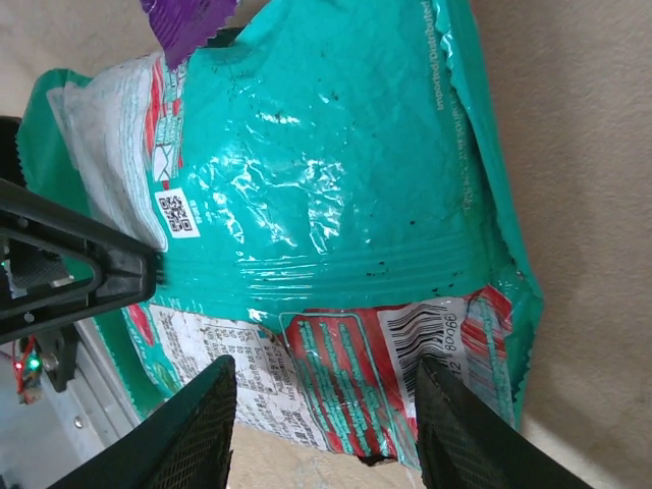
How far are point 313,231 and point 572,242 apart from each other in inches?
2.10

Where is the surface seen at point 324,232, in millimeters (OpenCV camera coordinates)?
(0, -2, 77)

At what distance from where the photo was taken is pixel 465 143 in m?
0.067

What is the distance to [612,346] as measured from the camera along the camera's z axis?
0.080m

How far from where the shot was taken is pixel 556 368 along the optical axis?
8.8 centimetres

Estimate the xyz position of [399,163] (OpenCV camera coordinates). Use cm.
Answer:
(1.3, -1.3, 6.8)

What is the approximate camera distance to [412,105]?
66 mm

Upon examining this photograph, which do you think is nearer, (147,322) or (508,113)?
(508,113)

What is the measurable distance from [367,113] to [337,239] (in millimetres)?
24

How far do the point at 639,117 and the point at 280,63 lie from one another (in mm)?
66

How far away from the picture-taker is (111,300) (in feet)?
0.361

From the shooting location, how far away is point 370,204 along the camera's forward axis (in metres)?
0.072

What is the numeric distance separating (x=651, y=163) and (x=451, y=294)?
0.043 meters

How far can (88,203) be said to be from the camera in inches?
5.13

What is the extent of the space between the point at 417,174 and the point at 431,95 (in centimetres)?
1.3

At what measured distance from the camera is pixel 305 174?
7.5 cm

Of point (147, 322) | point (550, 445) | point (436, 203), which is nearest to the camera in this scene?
point (436, 203)

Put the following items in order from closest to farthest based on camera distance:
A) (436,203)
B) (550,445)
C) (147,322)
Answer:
(436,203)
(550,445)
(147,322)

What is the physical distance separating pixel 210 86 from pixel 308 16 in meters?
0.027

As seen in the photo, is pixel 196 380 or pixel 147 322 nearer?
pixel 196 380

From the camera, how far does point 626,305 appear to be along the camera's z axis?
78mm

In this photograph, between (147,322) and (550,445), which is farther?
(147,322)

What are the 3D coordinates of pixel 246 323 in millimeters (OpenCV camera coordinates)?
(-19, 20, 98)
